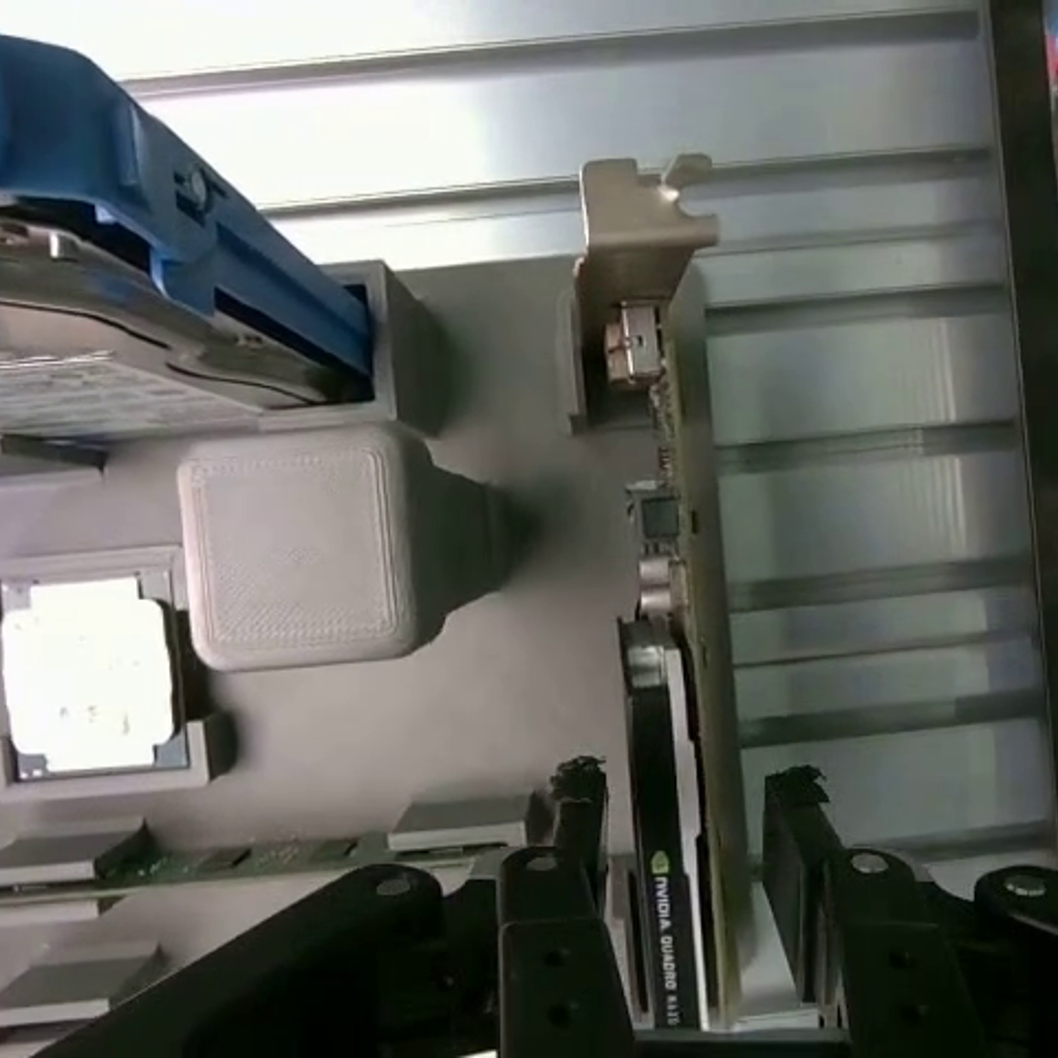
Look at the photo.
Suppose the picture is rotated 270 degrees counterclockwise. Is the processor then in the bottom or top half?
top
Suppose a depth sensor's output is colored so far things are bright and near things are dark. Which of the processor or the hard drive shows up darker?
the hard drive
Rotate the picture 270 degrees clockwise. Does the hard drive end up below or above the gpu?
below
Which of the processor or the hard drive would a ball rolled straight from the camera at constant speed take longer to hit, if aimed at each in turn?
the processor
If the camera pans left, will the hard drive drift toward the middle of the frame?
yes
